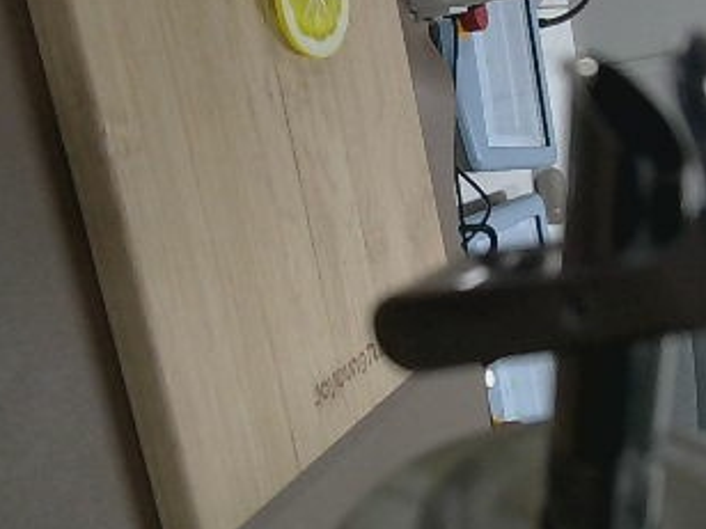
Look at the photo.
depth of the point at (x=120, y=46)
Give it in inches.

13.6

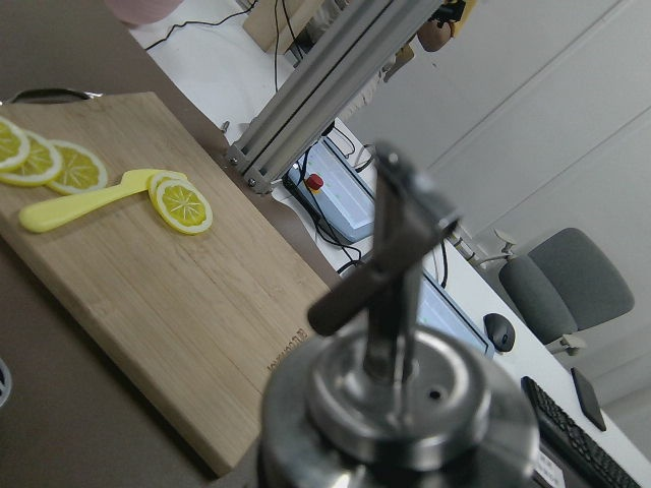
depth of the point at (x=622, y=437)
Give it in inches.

46.5

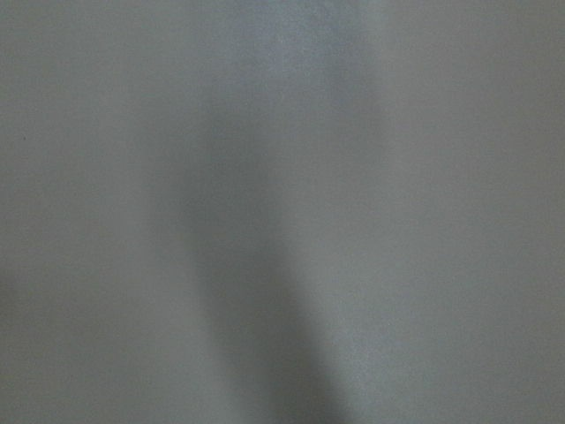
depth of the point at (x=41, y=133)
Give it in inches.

16.6

